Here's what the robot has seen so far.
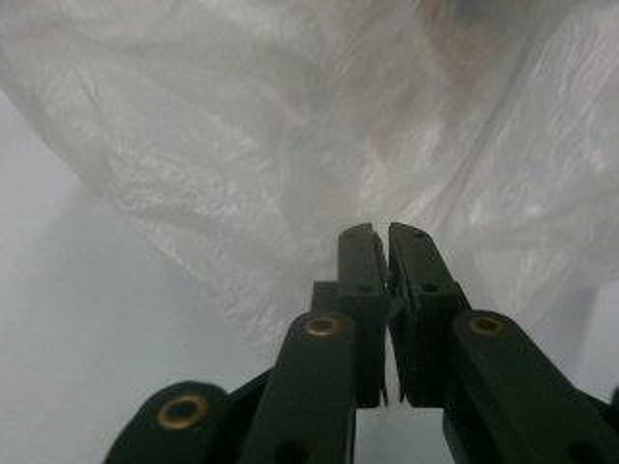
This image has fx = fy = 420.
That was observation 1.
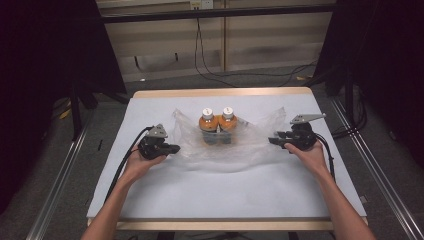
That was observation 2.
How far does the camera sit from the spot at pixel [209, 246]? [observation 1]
Approximately 0.145 m.
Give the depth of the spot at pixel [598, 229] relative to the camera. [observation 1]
Approximately 0.140 m.
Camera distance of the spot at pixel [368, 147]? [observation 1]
Approximately 0.167 m.
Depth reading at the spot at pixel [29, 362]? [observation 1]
Approximately 0.144 m.
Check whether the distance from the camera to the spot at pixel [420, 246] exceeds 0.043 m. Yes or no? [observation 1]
Yes.
